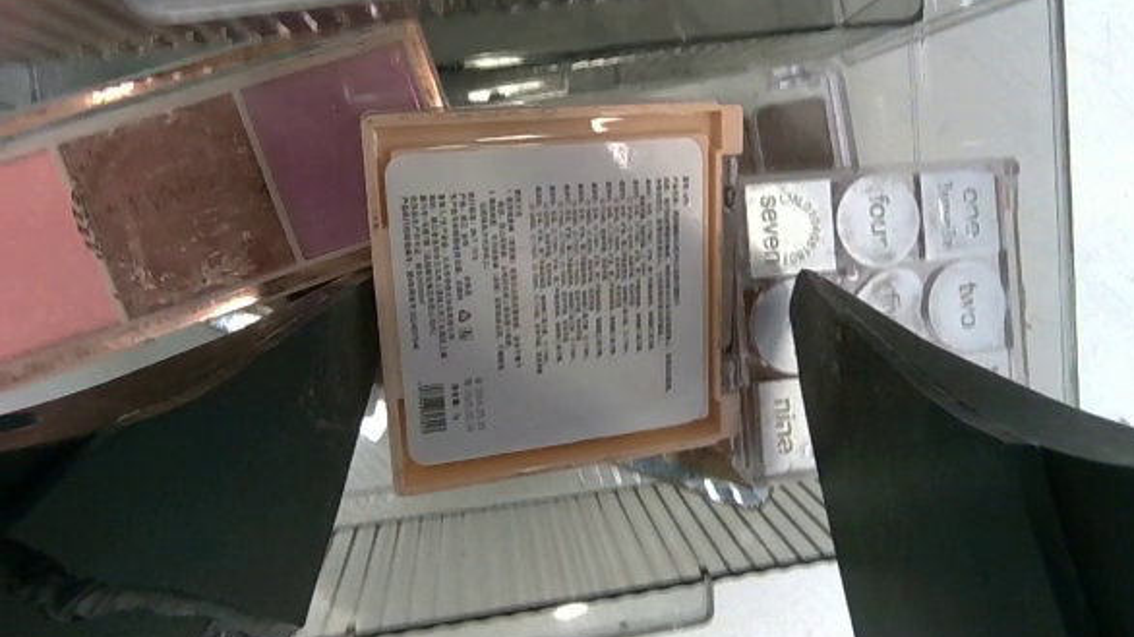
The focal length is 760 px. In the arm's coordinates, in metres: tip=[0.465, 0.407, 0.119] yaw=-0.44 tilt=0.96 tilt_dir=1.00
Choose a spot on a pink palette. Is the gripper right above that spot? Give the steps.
Pink palette: at (204, 198)
Where the gripper would land: (587, 293)
Error right in the image ≈ -0.071 m
Error up in the image ≈ 0.017 m
Image right, in the arm's axes = (cos(yaw), sin(yaw)) = (cos(-0.44), sin(-0.44)) = (0.905, -0.426)
Image up, in the arm's axes = (-sin(yaw), cos(yaw)) = (0.426, 0.905)
Move = error right · image right + error up · image up = -0.071 · (0.905, -0.426) + 0.017 · (0.426, 0.905) = (-0.057, 0.046) m
New position = tip + move = (0.465, 0.407) + (-0.057, 0.046) = (0.408, 0.453) m
Length of the move = √((-0.057)² + 0.046²) = 0.073 m
Lined up (within 0.02 m)? 0.073 ≥ 0.02, so no
